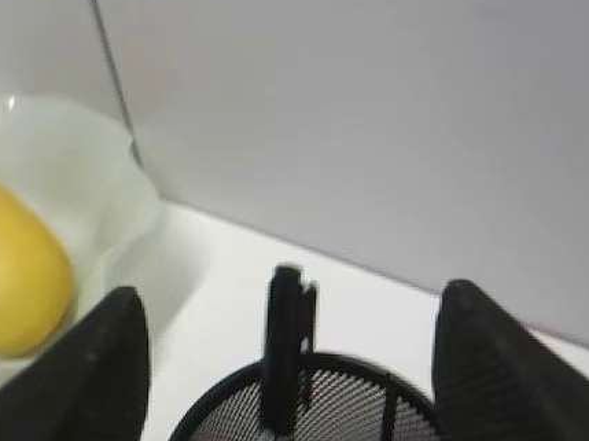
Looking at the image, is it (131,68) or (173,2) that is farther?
(131,68)

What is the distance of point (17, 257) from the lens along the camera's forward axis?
31.7 centimetres

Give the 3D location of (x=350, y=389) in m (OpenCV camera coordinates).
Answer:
(0.017, 0.050, 0.202)

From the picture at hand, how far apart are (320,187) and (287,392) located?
21.9 cm

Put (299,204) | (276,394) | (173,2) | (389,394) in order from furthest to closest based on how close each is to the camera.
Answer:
(299,204)
(173,2)
(389,394)
(276,394)

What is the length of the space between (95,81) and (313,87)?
143 millimetres

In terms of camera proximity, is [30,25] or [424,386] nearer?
[424,386]

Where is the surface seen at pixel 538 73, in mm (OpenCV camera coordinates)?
(87, -53, 240)

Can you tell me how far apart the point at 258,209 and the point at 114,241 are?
0.08 meters

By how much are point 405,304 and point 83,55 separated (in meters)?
0.21

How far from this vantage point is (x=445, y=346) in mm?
114

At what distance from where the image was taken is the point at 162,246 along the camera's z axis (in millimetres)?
369

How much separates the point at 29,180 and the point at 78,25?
112 millimetres

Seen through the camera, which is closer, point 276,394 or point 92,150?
point 276,394

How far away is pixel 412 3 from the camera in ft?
0.81

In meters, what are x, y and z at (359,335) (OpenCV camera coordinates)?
(0.031, 0.054, 0.320)

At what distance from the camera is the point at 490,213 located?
0.29 metres

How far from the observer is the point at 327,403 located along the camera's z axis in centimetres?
21.1

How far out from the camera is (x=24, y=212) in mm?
346

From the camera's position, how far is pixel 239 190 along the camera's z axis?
1.193 ft

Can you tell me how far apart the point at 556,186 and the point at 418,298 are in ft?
0.30

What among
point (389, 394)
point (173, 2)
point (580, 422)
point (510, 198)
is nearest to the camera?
point (580, 422)

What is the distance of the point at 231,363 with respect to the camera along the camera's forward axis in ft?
1.02
